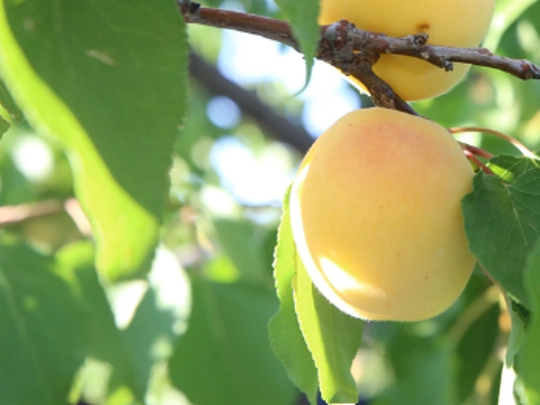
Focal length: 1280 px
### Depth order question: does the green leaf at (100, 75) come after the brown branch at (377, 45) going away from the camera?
Nope

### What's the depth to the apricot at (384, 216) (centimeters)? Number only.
29.4

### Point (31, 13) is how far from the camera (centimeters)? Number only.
24.7

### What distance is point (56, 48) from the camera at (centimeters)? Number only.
24.8

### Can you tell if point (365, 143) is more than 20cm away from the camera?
Yep

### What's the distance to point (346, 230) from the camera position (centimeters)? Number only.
29.3

